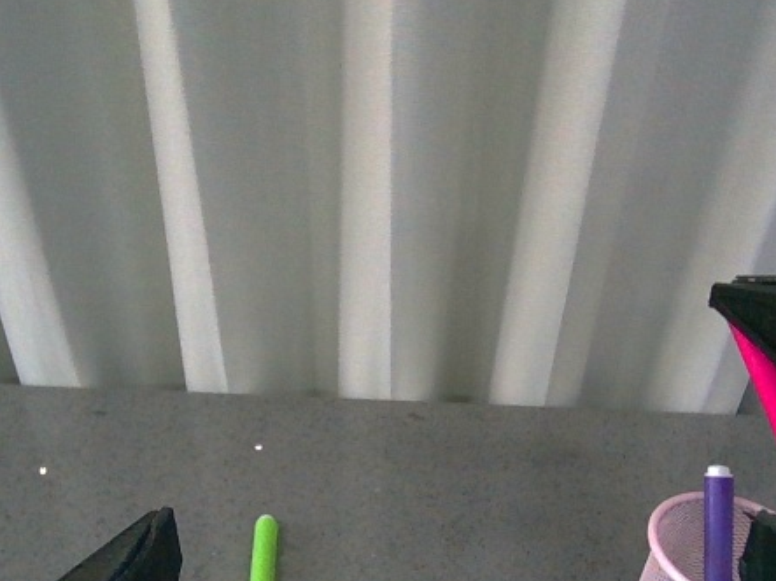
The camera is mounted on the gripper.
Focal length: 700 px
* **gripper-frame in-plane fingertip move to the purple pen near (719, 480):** Right: 17.0 centimetres / down: 16.0 centimetres
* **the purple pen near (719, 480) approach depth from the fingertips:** 22.5 centimetres
